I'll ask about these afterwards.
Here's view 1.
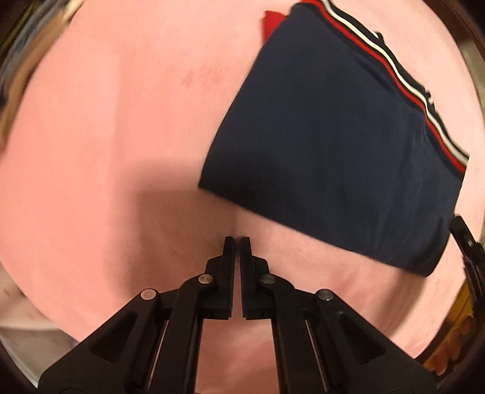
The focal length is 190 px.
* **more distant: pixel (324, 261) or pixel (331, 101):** pixel (324, 261)
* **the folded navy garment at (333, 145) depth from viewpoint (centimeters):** 13.2
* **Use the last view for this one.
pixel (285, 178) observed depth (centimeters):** 13.6
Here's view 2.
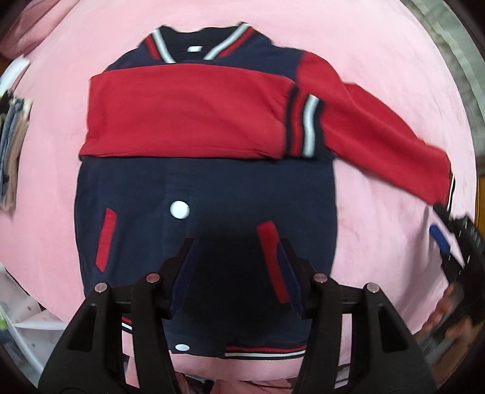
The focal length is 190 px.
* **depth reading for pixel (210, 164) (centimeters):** 17.1
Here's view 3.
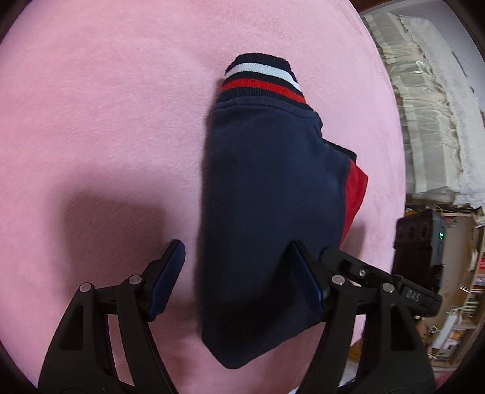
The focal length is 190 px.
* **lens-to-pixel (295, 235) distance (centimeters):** 12.3
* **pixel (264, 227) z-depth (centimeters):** 11.5
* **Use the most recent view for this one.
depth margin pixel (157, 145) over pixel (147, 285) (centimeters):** 4.0
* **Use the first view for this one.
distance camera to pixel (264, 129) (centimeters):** 13.1
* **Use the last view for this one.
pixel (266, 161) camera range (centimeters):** 11.2
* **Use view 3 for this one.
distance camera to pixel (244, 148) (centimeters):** 11.0
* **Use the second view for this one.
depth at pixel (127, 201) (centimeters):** 15.7
